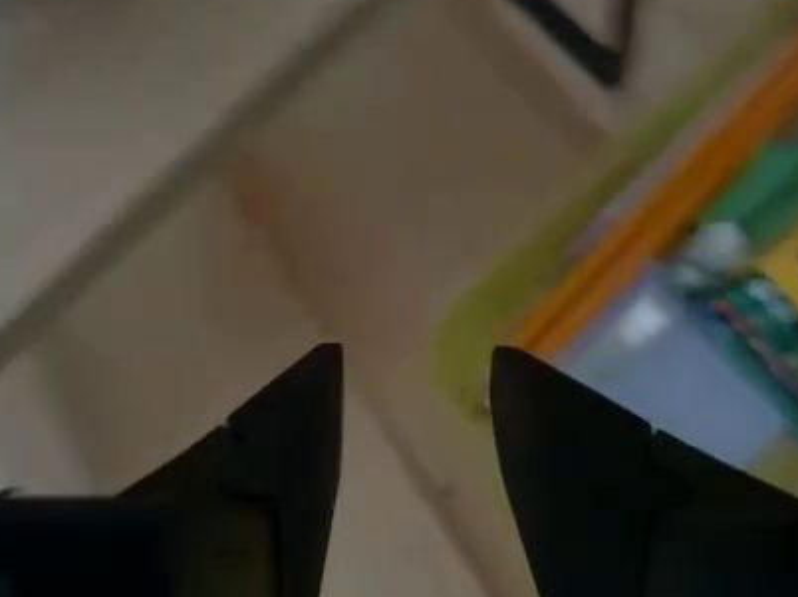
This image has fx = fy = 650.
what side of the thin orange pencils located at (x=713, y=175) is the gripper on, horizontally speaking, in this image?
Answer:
Left.
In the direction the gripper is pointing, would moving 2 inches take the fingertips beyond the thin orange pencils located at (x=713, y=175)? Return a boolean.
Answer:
False
